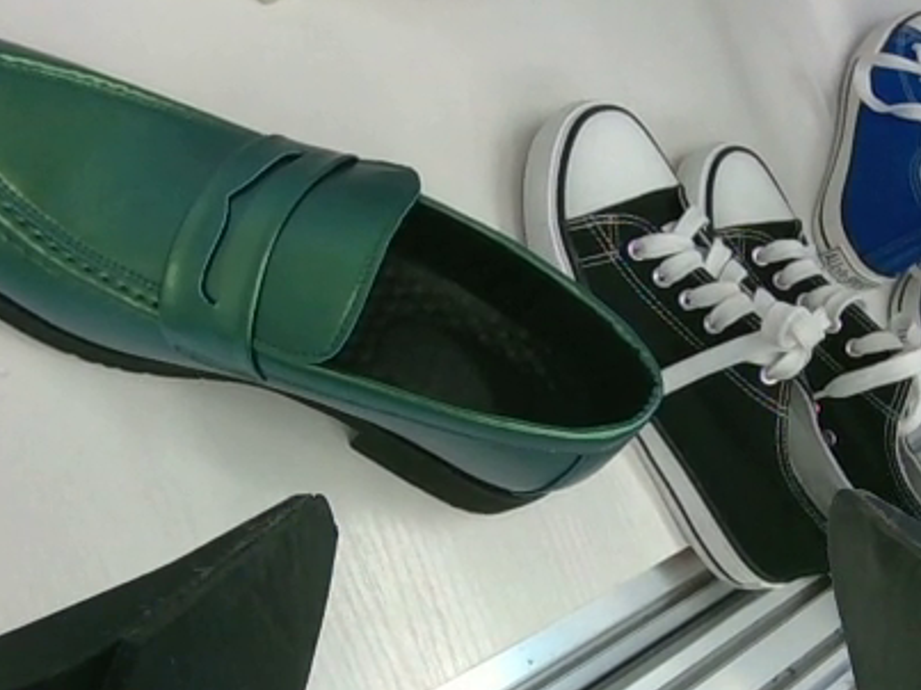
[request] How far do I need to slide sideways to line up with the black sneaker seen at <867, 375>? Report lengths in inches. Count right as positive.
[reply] +5.5
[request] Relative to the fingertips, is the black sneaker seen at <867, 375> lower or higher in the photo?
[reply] higher
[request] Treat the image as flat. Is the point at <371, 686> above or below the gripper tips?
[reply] below
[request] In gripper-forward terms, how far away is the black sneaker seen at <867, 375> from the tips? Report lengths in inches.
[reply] 8.1
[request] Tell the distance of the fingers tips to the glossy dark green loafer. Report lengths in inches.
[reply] 7.6
